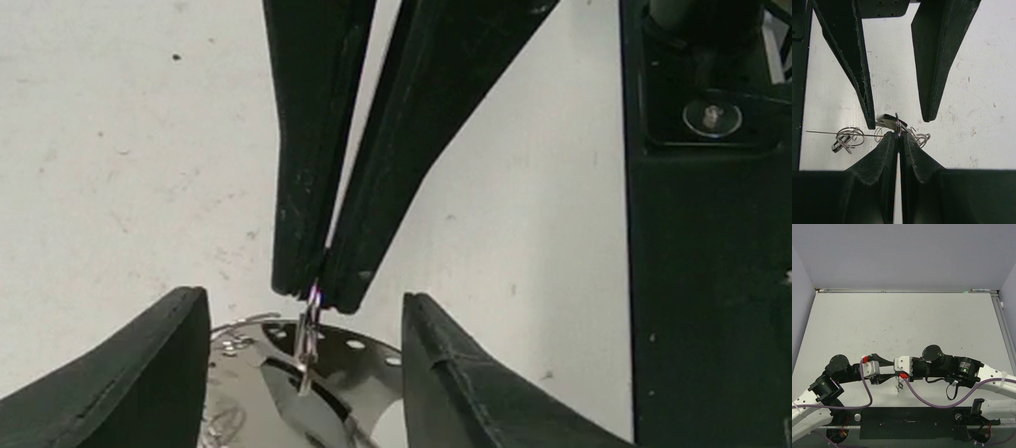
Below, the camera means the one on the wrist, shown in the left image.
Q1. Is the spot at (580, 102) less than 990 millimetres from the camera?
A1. Yes

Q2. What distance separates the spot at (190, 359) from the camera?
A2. 125 millimetres

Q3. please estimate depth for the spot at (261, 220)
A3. 473 millimetres

